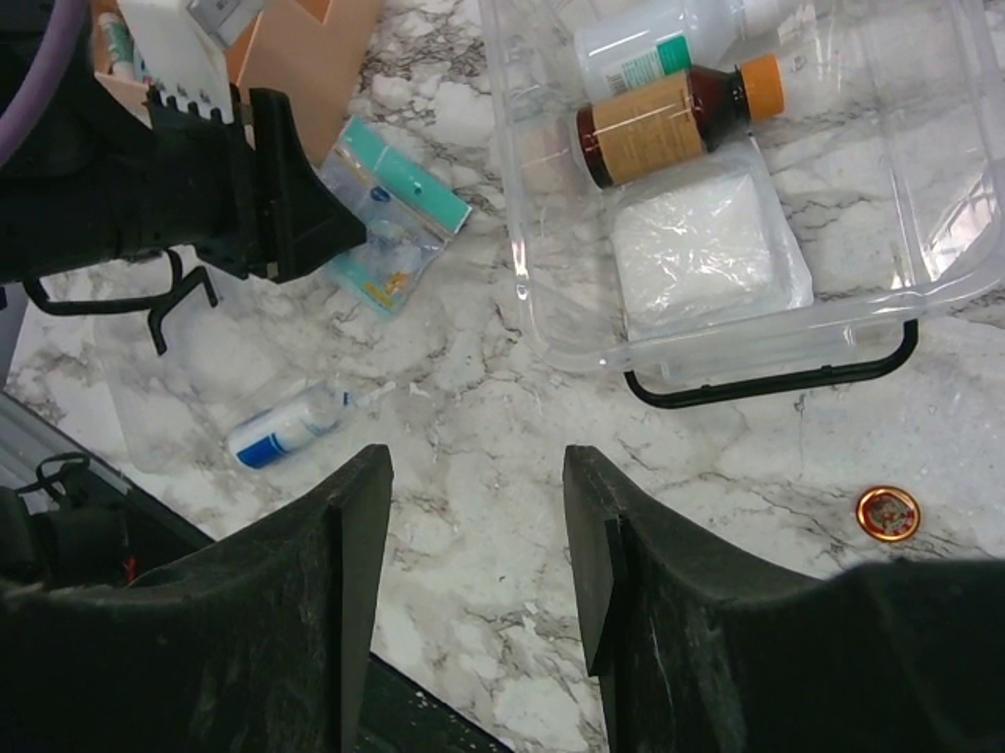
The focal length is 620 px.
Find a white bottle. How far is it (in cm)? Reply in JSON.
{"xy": [305, 416], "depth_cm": 41.4}
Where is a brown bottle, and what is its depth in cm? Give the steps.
Pixel: (679, 118)
Edge pixels: (582, 153), (780, 81)
Apparent size = √((780 - 582)² + (153 - 81)²) = 211 px
Real size ≈ 9.8 cm
Depth = focal length · real size / apparent size = 620 · 9.8 / 211 = 28.8 cm
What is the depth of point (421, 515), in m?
0.40
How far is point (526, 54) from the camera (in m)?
0.39
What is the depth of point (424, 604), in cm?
39.5
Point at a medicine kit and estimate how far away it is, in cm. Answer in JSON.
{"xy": [877, 163], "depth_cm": 30.0}
